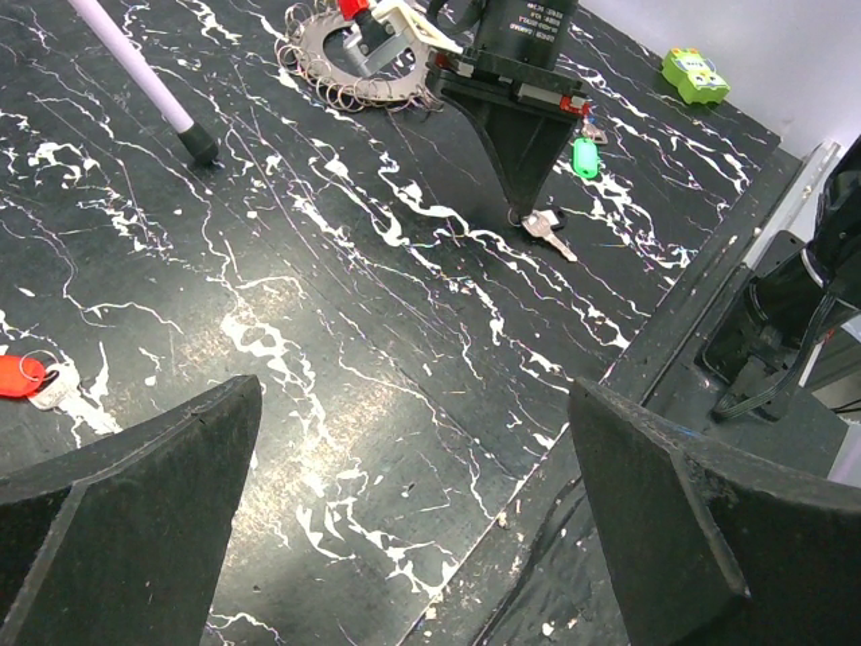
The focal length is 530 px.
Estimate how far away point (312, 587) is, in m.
0.27
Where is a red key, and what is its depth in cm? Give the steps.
Pixel: (22, 376)
Opposite edges: (22, 358), (22, 396)
Apparent span = 396 - 358 = 38 px
True span ≈ 2.1 cm
Depth = focal length * true span / apparent span = 530 * 2.1 / 38 = 29.3 cm
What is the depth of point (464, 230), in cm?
40.7
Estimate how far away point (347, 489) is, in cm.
29.4
